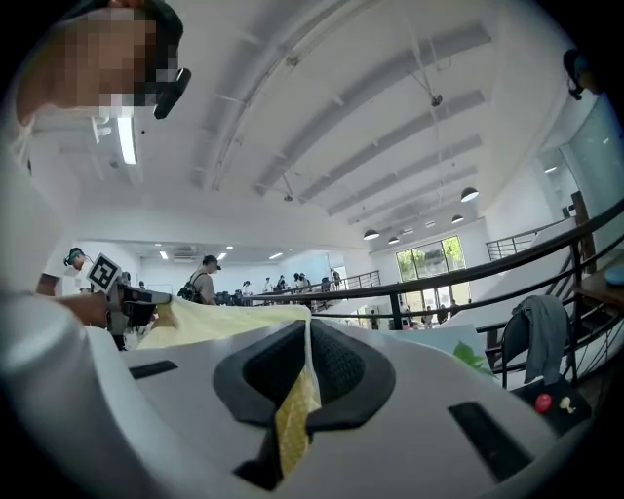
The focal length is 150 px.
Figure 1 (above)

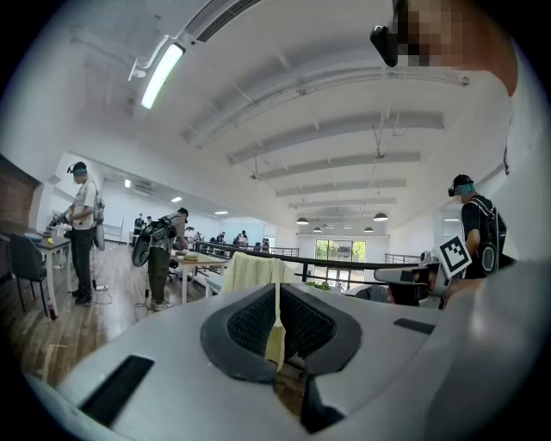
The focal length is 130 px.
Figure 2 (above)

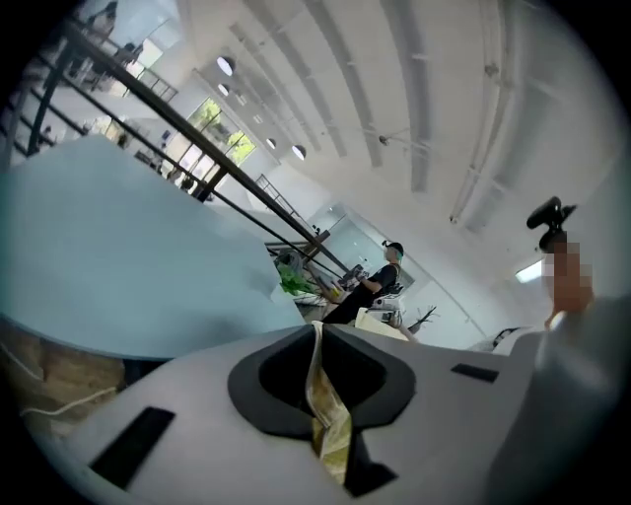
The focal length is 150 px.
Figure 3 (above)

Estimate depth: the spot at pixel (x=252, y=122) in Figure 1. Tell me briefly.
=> Close to 171 cm.
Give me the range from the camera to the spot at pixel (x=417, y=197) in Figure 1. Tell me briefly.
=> Maybe 438 cm.
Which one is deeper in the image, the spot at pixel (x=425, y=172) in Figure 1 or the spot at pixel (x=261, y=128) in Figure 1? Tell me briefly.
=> My answer is the spot at pixel (x=425, y=172) in Figure 1.
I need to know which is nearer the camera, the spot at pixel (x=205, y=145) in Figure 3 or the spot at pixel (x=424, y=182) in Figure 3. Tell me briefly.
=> The spot at pixel (x=205, y=145) in Figure 3 is nearer.
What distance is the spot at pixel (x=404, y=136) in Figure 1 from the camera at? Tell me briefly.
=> It's 242 cm away.
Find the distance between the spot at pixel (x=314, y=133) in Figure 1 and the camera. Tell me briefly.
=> About 231 cm.
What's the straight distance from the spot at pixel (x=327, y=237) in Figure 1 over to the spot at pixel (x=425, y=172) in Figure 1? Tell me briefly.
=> Best guess: 390 cm.
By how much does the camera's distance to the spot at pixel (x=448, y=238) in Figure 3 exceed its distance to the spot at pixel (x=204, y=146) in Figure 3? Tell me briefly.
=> Approximately 230 cm.
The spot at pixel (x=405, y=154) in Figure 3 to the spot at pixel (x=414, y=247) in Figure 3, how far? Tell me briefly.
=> About 224 cm, straight-line.
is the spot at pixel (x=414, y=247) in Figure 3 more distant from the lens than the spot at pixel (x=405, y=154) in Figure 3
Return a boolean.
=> True
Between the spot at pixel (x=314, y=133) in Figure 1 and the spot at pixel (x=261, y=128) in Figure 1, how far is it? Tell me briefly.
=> Best guess: 94 cm.
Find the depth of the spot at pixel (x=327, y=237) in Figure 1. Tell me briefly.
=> 532 cm or so.
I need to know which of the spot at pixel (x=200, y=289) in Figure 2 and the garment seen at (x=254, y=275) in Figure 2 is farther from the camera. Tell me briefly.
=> I'd go with the spot at pixel (x=200, y=289) in Figure 2.
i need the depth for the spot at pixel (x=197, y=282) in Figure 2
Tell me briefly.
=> I'd say 290 cm.
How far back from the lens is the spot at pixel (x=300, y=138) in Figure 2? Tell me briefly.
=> About 273 cm.
